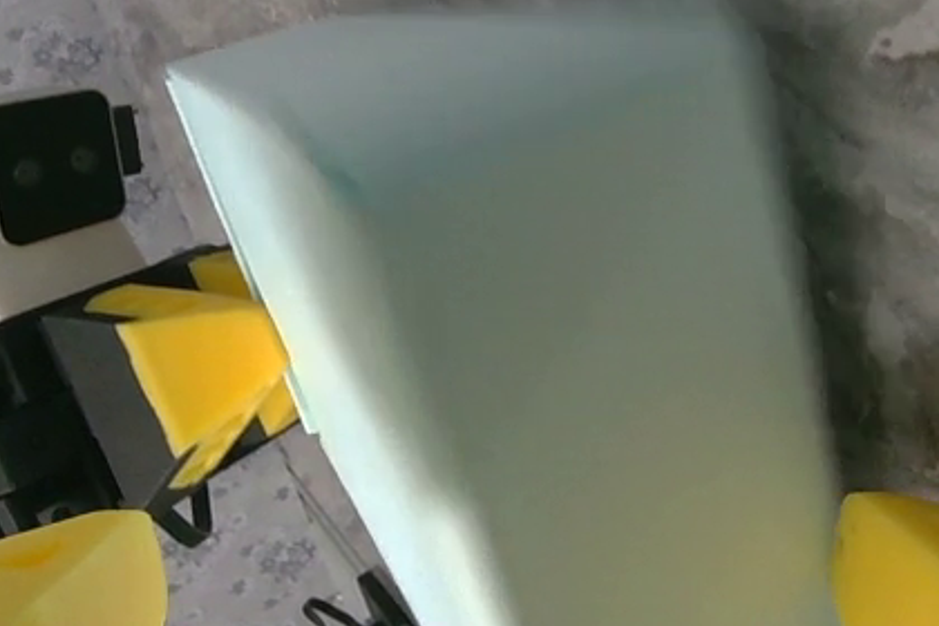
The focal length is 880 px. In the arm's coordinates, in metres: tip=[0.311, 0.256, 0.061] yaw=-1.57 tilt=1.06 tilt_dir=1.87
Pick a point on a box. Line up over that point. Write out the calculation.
Box: pixel (528, 345)
Going straight down, the gripper lands at: (807, 362)
Gap right in the picture ≈ -0.002 m
Gap up in the picture ≈ 0.028 m
Picture right, in the arm's axes = (cos(yaw), sin(yaw)) = (cos(-1.57), sin(-1.57)) = (0.001, -1.000)
Picture up, in the arm's axes = (-sin(yaw), cos(yaw)) = (1.000, 0.001)
Move = gap right × picture right + gap up × picture up = -0.002 × (0.001, -1.000) + 0.028 × (1.000, 0.001) = (0.028, 0.002) m
New position = tip + move = (0.311, 0.256) + (0.028, 0.002) = (0.339, 0.258) m
Length of the move = √(0.028² + 0.002²) = 0.028 m
Already lined up (within 0.02 m)? 0.028 ≥ 0.02, so no
